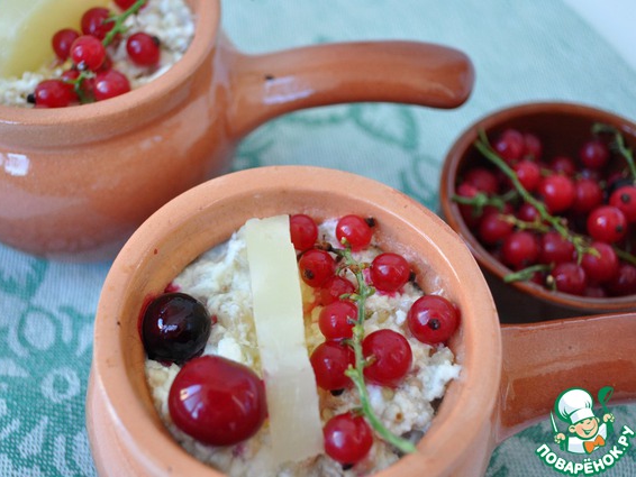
From one end to the other, the pineapple chunk located at (282, 341) is roughly 5.3 cm.
Judging from the image, the clay pot handle located at (346, 78) is about 7.0 cm long.
The span of the red cherry located at (217, 401) from edge to edge is 2.1 cm.
The overall length of the currant cluster on stem located at (348, 327) works out to 5.4 cm.
Edge to edge, the currant cluster on stem located at (348, 327) spans 3.1 cm.
To fit around the clay pot handle located at (346, 78), the fingers should spread 1.7 cm.
For the pineapple chunk located at (282, 341) versus the clay pot handle located at (346, 78), the deeper object is the clay pot handle.
The distance from the red cherry located at (217, 401) to the currant cluster on stem located at (348, 327) is 3.7 cm.
